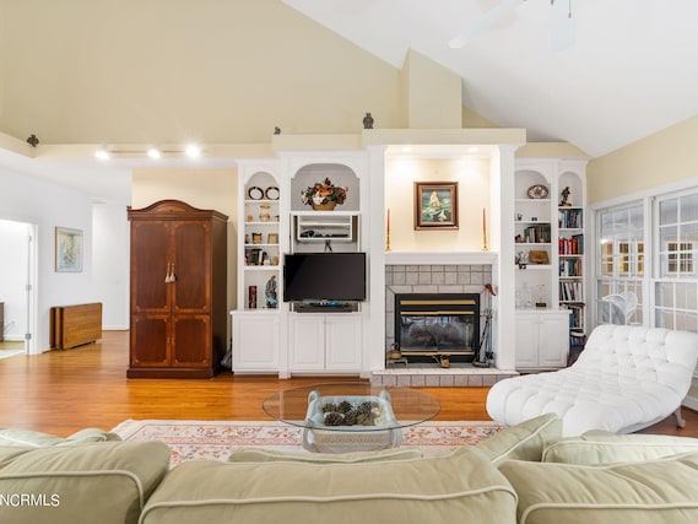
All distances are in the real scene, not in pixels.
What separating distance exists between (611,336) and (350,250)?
2879mm

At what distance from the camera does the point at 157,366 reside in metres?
4.89

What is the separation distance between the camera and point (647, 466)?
92 centimetres

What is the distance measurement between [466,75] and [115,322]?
8.08m

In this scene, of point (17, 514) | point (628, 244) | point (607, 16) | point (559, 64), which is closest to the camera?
point (17, 514)

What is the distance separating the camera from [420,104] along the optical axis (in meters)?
4.91

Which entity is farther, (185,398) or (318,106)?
(318,106)

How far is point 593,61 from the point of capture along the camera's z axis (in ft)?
12.0

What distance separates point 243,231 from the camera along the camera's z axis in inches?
200

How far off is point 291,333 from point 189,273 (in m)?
1.41

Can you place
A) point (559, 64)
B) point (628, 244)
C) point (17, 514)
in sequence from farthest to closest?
point (628, 244) > point (559, 64) > point (17, 514)

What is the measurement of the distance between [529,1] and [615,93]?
4.27 feet

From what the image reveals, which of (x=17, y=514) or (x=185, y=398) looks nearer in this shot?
(x=17, y=514)

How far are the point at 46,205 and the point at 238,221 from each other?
347cm

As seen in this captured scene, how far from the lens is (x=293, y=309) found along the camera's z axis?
4.89 metres

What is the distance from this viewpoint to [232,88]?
5.42m

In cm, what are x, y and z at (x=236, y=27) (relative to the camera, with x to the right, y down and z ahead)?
(-147, -305, 538)

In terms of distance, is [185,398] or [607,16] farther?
[185,398]

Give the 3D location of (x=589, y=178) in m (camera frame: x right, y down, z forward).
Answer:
(3.01, -1.04, 5.25)

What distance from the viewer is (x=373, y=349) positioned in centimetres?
460

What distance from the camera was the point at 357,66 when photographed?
17.9 feet

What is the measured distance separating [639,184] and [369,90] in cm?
330

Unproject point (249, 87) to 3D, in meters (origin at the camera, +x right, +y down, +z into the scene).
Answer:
(-1.30, -2.28, 5.43)
